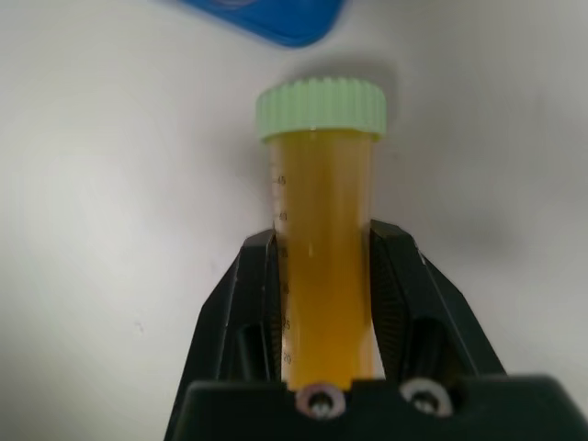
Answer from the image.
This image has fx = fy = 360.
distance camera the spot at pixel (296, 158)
8 centimetres.
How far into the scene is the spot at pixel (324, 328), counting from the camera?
9 centimetres.
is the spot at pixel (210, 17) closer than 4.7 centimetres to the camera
No.
